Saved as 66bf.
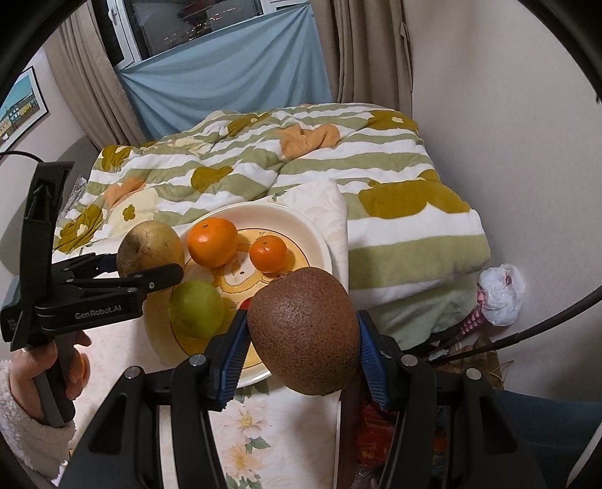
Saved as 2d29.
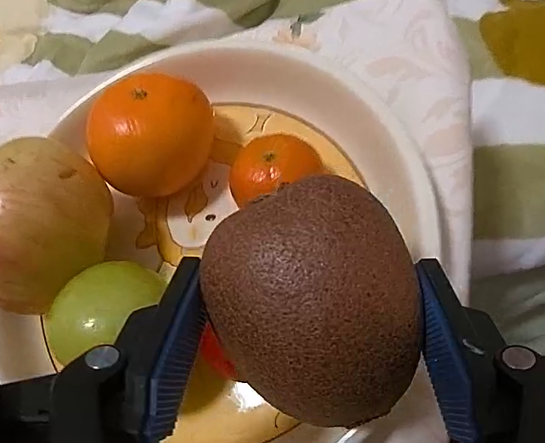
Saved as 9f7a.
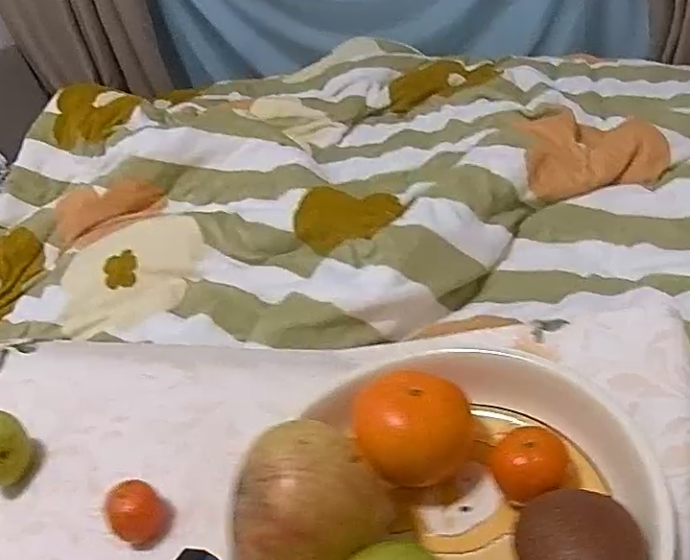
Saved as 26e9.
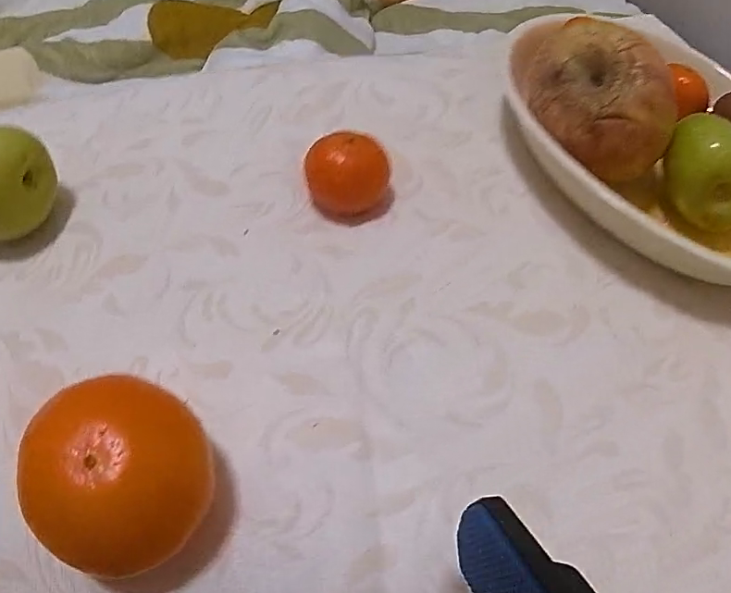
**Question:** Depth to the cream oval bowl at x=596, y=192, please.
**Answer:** 8.4 inches

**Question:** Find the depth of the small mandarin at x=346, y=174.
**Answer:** 8.8 inches

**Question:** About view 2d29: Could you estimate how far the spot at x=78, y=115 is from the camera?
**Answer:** 8.4 inches

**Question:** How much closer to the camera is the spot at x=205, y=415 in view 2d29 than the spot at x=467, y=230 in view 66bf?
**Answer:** 6.5 inches

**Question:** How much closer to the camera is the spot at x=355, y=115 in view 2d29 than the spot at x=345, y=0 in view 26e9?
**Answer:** 19.5 inches

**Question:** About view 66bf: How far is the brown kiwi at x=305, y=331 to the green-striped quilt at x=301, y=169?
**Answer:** 25.9 inches

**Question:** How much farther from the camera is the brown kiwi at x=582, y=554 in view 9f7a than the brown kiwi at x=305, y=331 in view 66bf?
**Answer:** 3.6 inches

